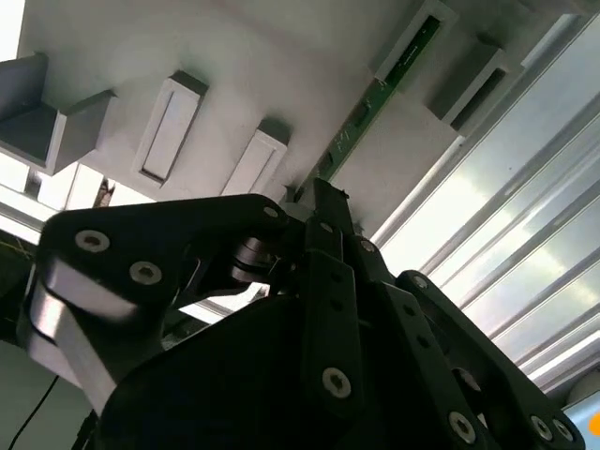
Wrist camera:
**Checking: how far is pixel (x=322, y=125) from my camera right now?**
Around 18.9 cm

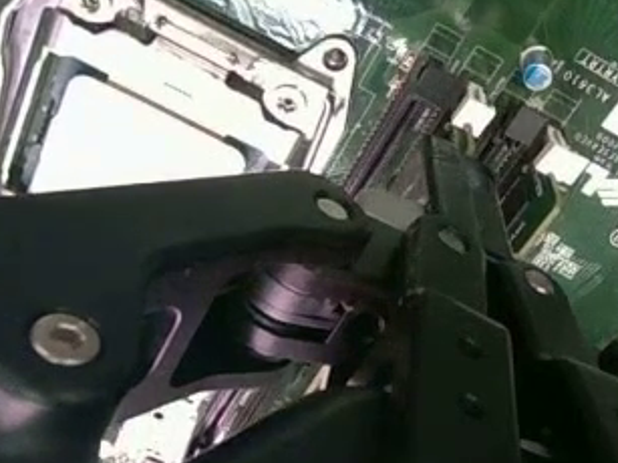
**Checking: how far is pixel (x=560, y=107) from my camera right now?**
Around 17.6 cm

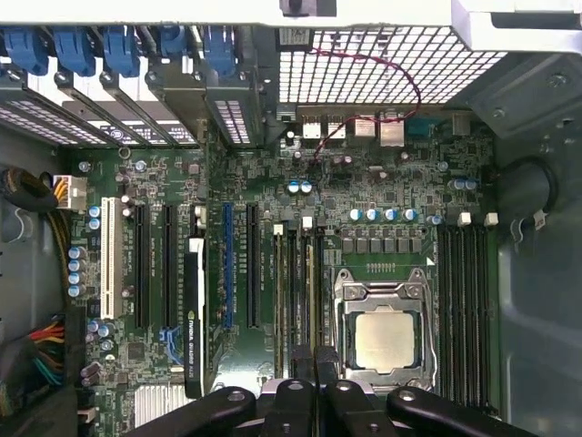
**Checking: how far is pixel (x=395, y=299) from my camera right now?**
Around 26.5 cm

